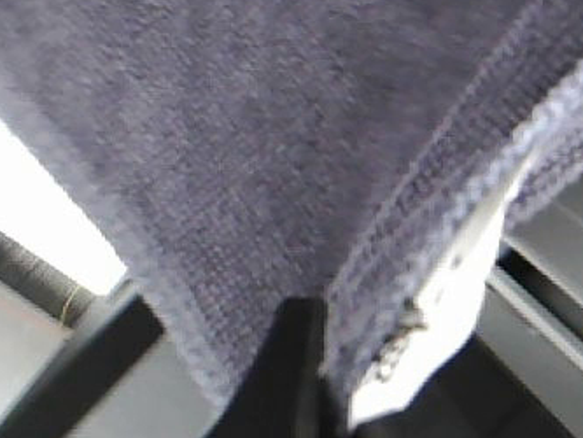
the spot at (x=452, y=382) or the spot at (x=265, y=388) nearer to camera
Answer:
the spot at (x=265, y=388)
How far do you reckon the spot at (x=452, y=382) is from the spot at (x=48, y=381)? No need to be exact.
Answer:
6 inches
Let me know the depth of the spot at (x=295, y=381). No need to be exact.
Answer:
4 inches
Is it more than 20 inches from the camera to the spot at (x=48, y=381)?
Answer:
no
